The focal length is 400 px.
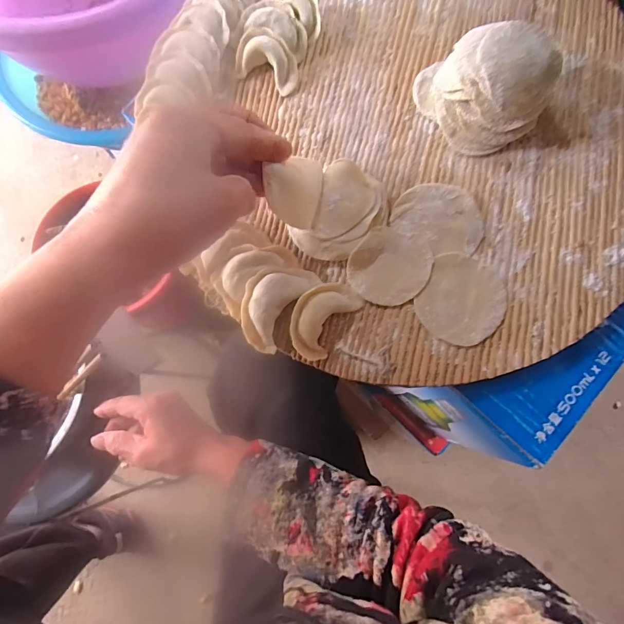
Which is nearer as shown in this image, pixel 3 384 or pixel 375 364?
pixel 3 384

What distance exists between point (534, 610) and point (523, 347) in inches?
5.85

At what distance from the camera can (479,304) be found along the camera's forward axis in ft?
0.90

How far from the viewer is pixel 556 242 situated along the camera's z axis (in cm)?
28.3

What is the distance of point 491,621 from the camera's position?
0.22 metres

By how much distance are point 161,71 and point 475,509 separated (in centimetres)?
97.2

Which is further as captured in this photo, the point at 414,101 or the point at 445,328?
the point at 414,101

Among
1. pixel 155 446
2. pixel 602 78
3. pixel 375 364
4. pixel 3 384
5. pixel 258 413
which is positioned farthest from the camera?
pixel 258 413

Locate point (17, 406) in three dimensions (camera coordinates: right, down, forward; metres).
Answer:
(-0.128, 0.041, 0.175)

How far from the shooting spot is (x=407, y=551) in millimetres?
313

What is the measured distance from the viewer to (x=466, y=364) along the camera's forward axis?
269 mm

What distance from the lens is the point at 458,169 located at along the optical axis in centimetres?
29.9

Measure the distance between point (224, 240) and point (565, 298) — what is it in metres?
0.24

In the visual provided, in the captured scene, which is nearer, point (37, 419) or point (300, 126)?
point (37, 419)

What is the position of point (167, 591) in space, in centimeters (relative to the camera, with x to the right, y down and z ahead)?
(-30.6, 59.1, 84.8)

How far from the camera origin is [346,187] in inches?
11.15

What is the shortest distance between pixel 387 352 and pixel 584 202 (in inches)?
7.09

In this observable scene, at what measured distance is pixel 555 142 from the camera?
0.979ft

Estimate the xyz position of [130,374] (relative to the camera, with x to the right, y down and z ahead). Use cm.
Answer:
(-23.7, 8.2, 52.4)

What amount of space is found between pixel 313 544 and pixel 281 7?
427 millimetres

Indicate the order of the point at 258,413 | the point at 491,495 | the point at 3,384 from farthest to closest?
1. the point at 491,495
2. the point at 258,413
3. the point at 3,384

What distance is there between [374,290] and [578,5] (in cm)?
29.3

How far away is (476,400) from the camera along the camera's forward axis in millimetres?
276
